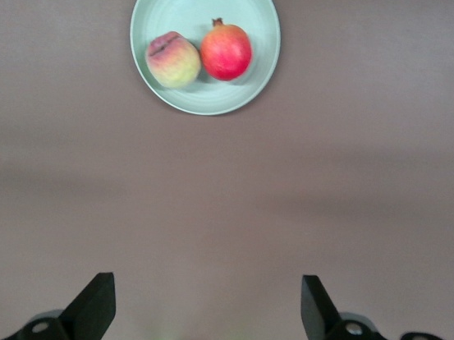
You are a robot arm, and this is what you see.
Query: check: width of the red fruit @ column 225, row 46 < 10 centimetres?
[a] Yes
[b] No
Result: a
Query: How much is the width of the peach-coloured fruit @ column 172, row 57?
[a] 11 centimetres
[b] 7 centimetres
Result: b
Query: From this vantage point, how far off is the plate @ column 181, row 0?
[a] 48 centimetres
[b] 92 centimetres
Result: a
Query: How far back from the lens is the peach-coloured fruit @ column 172, row 57?
[a] 26 centimetres
[b] 43 centimetres
Result: b
